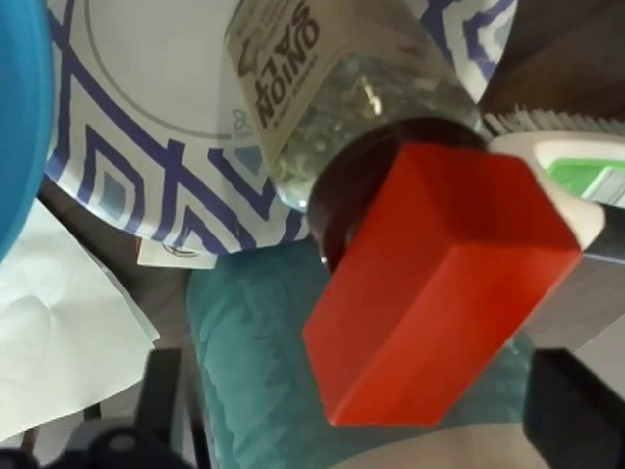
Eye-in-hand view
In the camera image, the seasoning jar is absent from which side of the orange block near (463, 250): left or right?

Right

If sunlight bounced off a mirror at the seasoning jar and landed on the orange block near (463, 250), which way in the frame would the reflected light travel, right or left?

Right

